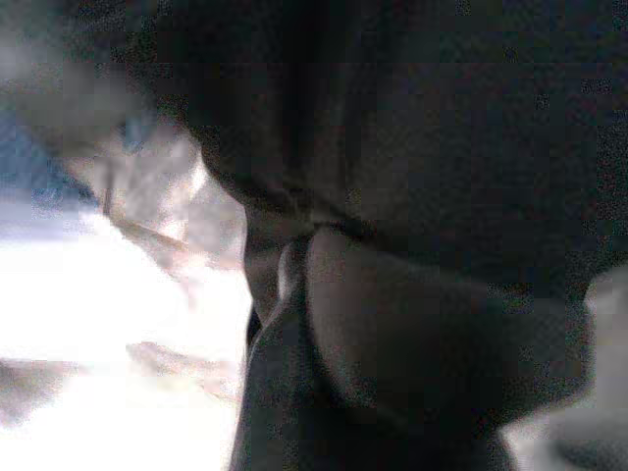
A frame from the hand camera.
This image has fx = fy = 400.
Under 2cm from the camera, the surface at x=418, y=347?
no
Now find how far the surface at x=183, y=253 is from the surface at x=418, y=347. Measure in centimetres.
99.7cm
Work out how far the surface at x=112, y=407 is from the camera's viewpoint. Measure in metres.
0.957m
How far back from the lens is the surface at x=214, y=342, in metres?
0.878m
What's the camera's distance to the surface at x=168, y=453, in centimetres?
85.4cm
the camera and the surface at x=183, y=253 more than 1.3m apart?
no
